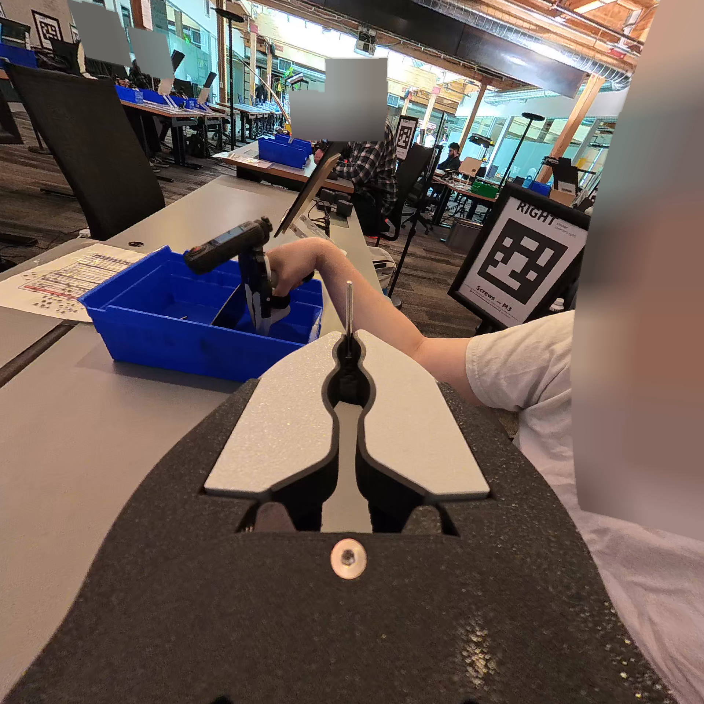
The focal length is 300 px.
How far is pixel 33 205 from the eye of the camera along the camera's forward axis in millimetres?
2334

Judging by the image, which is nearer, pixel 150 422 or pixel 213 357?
pixel 150 422

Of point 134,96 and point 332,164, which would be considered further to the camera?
point 134,96

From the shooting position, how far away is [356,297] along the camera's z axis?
46.1cm

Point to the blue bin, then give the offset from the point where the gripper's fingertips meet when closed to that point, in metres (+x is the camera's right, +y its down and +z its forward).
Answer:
(198, 343), offset (-0.204, -0.004, 0.249)

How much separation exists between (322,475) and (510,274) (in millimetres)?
813

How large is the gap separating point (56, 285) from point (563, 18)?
268.09 inches

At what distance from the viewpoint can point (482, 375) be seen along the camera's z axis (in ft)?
1.292

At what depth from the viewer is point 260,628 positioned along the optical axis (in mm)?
42

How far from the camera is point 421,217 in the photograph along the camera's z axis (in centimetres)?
493.1

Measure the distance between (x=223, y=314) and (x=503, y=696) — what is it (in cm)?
49.1

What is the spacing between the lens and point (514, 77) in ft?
15.930

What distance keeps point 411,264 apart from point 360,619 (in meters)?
3.490

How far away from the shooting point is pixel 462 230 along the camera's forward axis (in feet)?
13.176

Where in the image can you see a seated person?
(371, 163)

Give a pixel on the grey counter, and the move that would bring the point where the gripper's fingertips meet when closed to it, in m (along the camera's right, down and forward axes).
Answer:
(95, 437), offset (-0.288, 0.105, 0.188)

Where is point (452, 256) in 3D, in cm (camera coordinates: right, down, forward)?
(134.1, -126.8, 393.6)

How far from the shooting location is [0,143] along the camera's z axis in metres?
0.629

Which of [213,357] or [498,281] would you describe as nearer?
[213,357]

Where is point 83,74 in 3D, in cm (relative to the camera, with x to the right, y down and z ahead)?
(-253.3, -262.0, 278.6)
